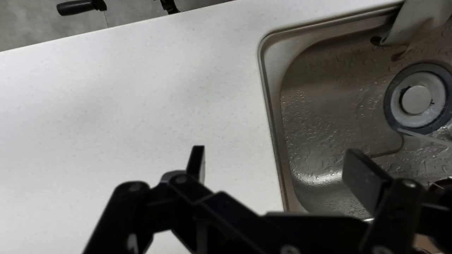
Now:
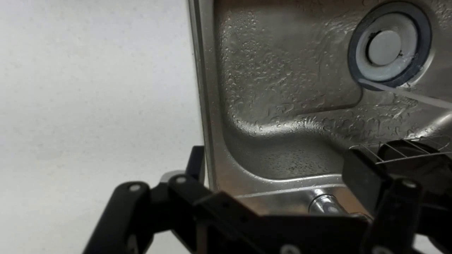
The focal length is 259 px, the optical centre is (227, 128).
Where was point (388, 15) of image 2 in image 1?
[413, 75]
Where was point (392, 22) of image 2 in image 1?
[419, 78]
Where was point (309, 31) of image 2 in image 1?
[348, 96]
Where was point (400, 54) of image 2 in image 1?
[432, 103]
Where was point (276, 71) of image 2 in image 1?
[324, 130]
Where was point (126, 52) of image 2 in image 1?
[226, 140]
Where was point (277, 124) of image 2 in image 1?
[331, 173]
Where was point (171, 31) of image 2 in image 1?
[255, 124]
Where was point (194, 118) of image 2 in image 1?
[274, 180]
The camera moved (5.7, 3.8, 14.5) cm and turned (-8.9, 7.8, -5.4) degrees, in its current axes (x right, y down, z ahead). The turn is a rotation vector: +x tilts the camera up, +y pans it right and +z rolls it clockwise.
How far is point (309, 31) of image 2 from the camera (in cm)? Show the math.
In image 1: (348, 96)
Lens distortion: small
Corrected for the turn = (348, 96) rotated by (8.9, -7.8, 5.4) degrees = (314, 67)
Parallax in y = 67 - 31 = 36 px
Pixels from centre = 67 - 128 = -61 px
Depth = (focal length · move down - pixels from centre · move ahead) / parallax = (259 · 3.8 - (-61) · 14.5) / 36 = (984.2 - (-884.5)) / 36 = 1868.7 / 36 = 51.9 cm
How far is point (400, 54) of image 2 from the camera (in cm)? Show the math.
In image 1: (432, 103)
Lens distortion: small
Corrected for the turn = (432, 103) rotated by (8.9, -7.8, 5.4) degrees = (386, 82)
Parallax in y = 82 - 54 = 28 px
Pixels from centre = 82 - 128 = -46 px
Depth = (focal length · move down - pixels from centre · move ahead) / parallax = (259 · 3.8 - (-46) · 14.5) / 28 = (984.2 - (-667)) / 28 = 1651.2 / 28 = 59.0 cm
